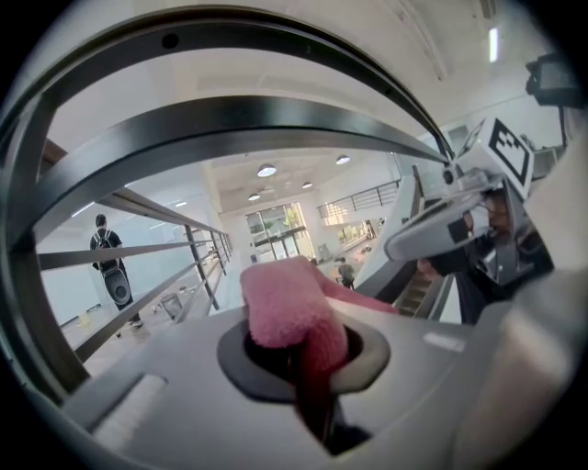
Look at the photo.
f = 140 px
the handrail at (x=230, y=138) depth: 0.07 m
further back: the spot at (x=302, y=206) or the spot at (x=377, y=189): The spot at (x=302, y=206)
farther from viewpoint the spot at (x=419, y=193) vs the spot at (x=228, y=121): The spot at (x=419, y=193)
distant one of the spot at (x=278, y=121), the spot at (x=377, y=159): The spot at (x=377, y=159)
